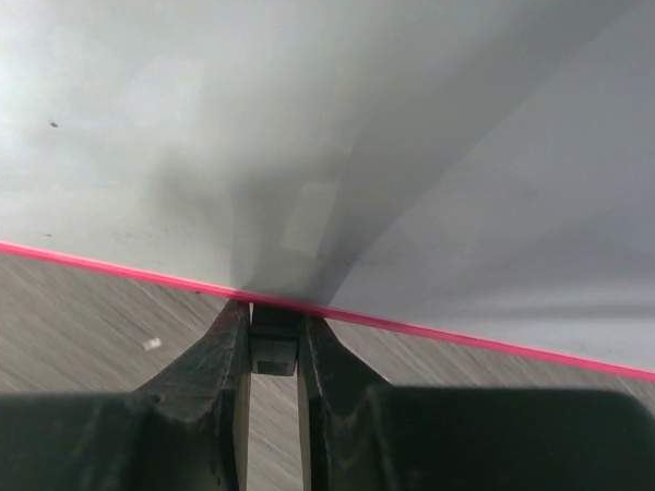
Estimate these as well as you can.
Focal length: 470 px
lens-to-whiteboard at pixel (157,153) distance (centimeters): 15
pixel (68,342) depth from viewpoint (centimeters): 18
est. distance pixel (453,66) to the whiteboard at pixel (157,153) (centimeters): 9
